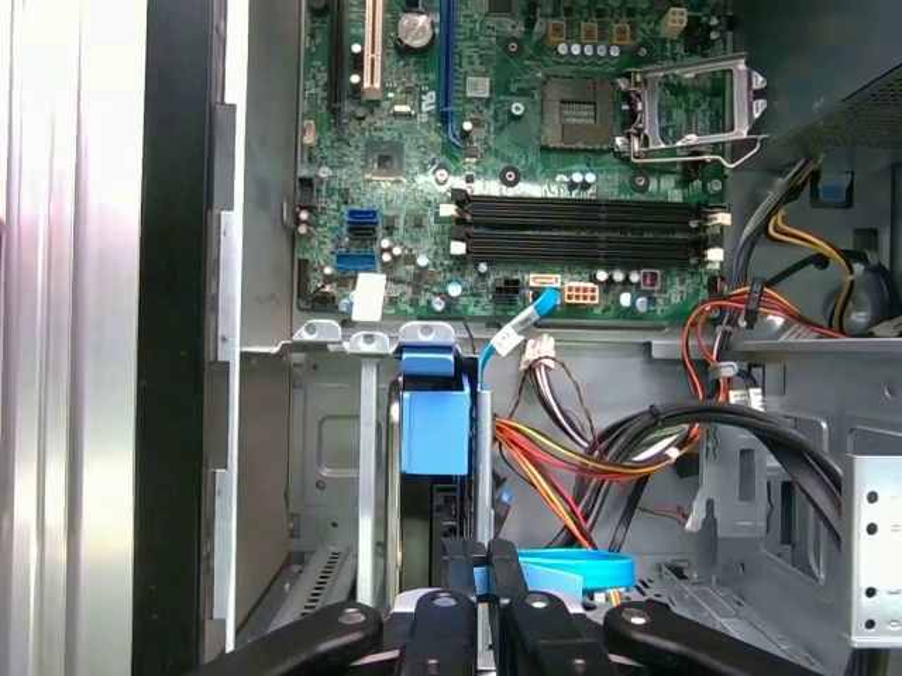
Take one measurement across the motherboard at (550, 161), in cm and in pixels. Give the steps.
Real span ≈ 23.7 cm
Endpoints: (299, 161), (716, 161)
Span in the image = 716 − 299 = 417 px
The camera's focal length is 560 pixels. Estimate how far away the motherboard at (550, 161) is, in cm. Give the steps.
Depth = focal length × real span ÷ span in the image = 560 × 23.7 ÷ 417 = 31.8 cm
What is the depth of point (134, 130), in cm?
33.1
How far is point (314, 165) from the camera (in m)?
0.313
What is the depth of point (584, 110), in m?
0.317
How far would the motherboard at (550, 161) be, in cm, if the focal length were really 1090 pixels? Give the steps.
Depth = focal length × real span ÷ span in the image = 1090 × 23.7 ÷ 417 = 61.9 cm
